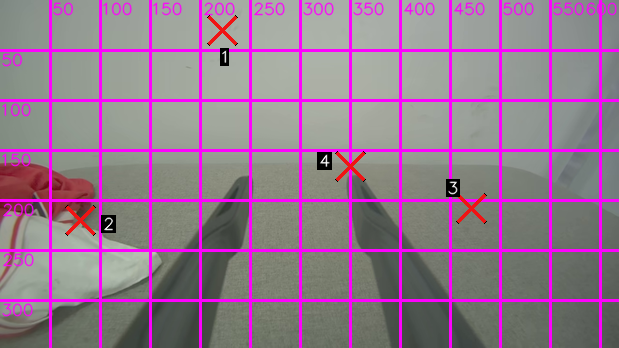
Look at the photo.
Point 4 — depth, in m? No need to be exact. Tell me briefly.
Roughly 0.49 meters.
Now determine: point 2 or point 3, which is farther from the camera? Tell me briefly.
Point 3 is the more distant one.
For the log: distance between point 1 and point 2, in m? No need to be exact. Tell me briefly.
About 0.46 meters.
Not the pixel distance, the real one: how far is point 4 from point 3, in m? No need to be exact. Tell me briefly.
About 0.22 meters.
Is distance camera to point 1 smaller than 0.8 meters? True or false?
True
